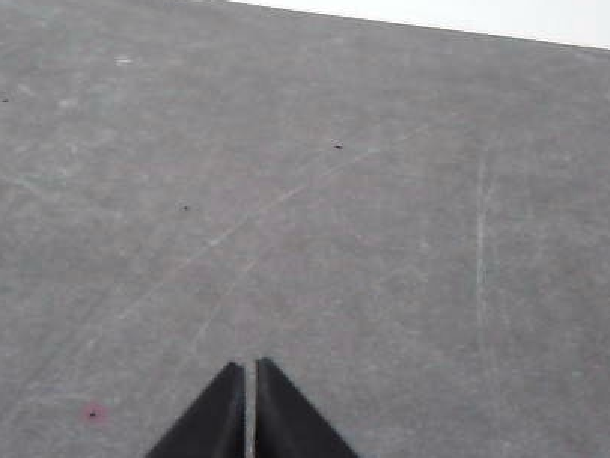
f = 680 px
Query: Need depth of the surface at (497, 205) from the camera. Measure in centimeters. Number only.
Result: 42
Query: Need depth of the surface at (362, 412) from the camera. Measure in centimeters. Number only.
Result: 27
Query: Need depth of the surface at (154, 290) from the camera. Measure in centimeters. Number only.
Result: 31
Query: Need depth of the surface at (32, 71) from the camera. Measure in centimeters. Number only.
Result: 48
Query: Need depth of the surface at (341, 287) from the camera. Measure in centimeters. Number only.
Result: 33
Query: Need depth of the surface at (570, 223) from the camera. Measure in centimeters. Number only.
Result: 41
